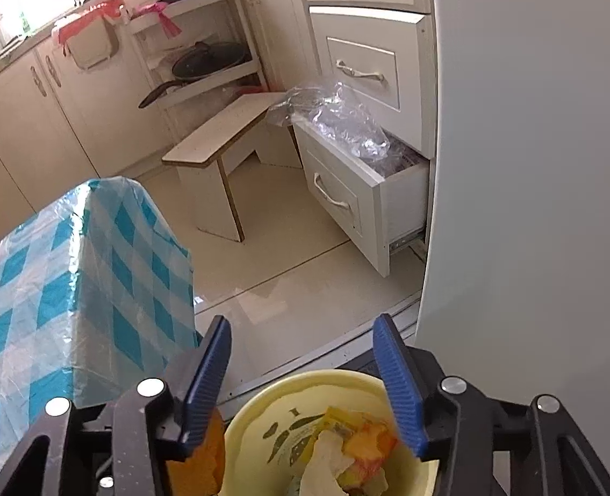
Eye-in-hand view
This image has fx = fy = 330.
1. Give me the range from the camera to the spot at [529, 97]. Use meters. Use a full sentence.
The camera is separated from the spot at [529, 97] by 0.126 m.
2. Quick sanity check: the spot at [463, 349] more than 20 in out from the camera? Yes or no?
No
